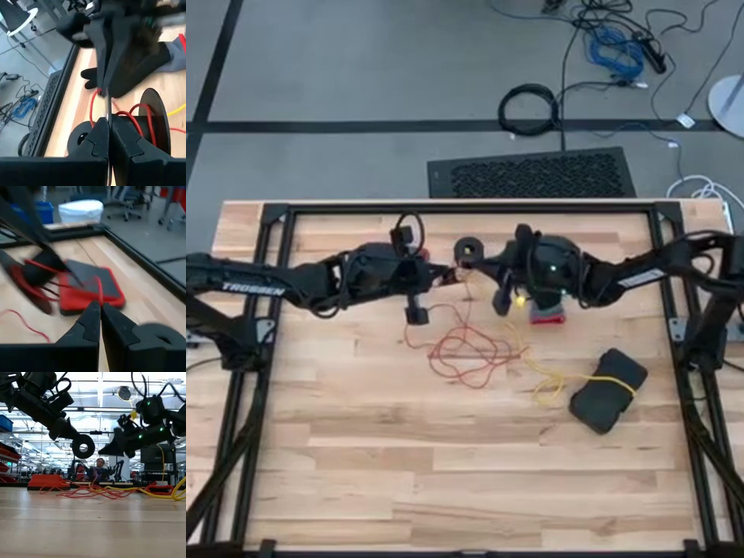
### Tell me how far into the scene point (x=133, y=240) sits, measured from the camera.
(1) 201.1 inches (2) 50.6 inches (3) 401.2 inches (4) 100.8 inches
(4) 100.8 inches

### Tell me how far into the scene point (x=62, y=323) sits, measured from the camera.
(1) 10.2 inches (2) 4.9 inches
(1) 10.2 inches

### Tell me how far into the scene point (x=179, y=230) sits, measured from the camera.
(1) 517.8 inches (2) 115.1 inches (3) 1098.2 inches (4) 244.1 inches
(2) 115.1 inches

### Tell me how far into the scene point (x=92, y=285) sits, measured from the camera.
(1) 20.5 inches (2) 11.0 inches (3) 38.2 inches
(2) 11.0 inches

